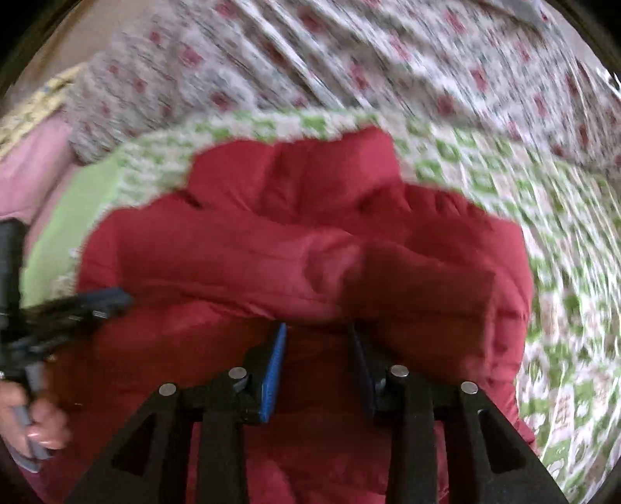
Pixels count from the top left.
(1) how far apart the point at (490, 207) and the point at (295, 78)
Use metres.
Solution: 0.338m
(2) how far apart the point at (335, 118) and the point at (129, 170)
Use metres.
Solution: 0.468m
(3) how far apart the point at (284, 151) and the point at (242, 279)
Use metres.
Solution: 0.196m
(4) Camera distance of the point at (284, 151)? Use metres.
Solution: 0.258m
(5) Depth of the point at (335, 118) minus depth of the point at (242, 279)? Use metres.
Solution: 0.199m
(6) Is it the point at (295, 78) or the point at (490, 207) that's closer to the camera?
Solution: The point at (490, 207)
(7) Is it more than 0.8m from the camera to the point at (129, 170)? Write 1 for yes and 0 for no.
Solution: 0
